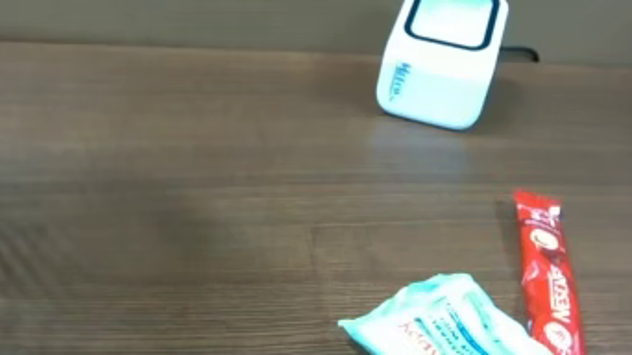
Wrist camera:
> Using depth, how far is the surface at (150, 132) from the surface at (520, 317)?
A. 15.7 cm B. 29.6 cm
B
> What's the front-to-back distance from the surface at (472, 346) to the surface at (520, 317), relative to the camera?
A. 5.5 cm B. 2.9 cm
A
> Which object lies further away from the lens, the surface at (237, 2) or the surface at (150, 132)?
A. the surface at (150, 132) B. the surface at (237, 2)
B
> Depth estimate for the surface at (583, 180), please.
A. 175.3 cm B. 91.2 cm C. 336.9 cm D. 47.5 cm
D
> How far back from the lens is the surface at (459, 265)?
A. 109.4 cm B. 186.9 cm C. 64.1 cm D. 37.5 cm
D
> Along the viewing direction, how far away is the surface at (248, 287)?
A. 33.9 cm B. 19.2 cm C. 10.8 cm D. 59.9 cm
A
